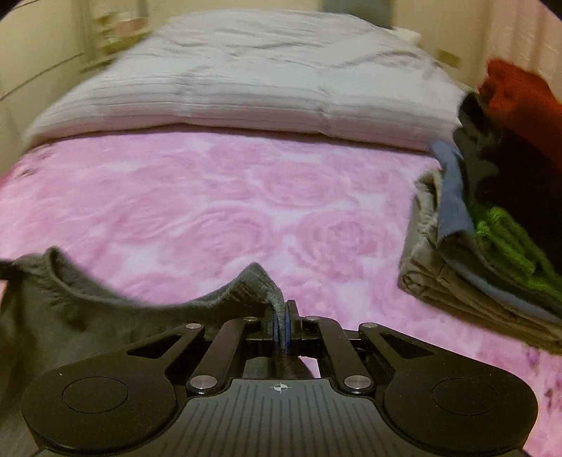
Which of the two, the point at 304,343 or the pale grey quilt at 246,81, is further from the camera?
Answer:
The pale grey quilt at 246,81.
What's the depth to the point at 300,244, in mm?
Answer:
About 319 millimetres.
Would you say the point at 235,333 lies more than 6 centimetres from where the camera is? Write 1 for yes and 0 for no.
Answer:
1
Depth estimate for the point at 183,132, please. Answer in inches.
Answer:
About 20.0 inches.
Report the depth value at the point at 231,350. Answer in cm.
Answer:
About 7.4 centimetres.
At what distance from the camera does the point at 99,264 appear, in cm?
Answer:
About 28.7 centimetres.
